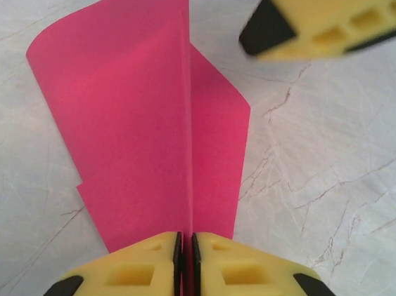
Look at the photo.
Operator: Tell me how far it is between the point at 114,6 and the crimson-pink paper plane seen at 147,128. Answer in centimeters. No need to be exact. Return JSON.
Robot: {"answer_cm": 10}
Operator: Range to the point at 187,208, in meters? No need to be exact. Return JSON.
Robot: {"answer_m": 0.12}
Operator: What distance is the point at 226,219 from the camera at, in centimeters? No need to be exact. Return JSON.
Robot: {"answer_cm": 12}
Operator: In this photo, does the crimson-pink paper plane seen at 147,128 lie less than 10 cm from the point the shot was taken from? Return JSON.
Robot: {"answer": false}
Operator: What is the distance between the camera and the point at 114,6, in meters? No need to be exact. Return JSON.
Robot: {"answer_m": 0.18}
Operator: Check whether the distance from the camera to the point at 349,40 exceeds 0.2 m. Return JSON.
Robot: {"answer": false}
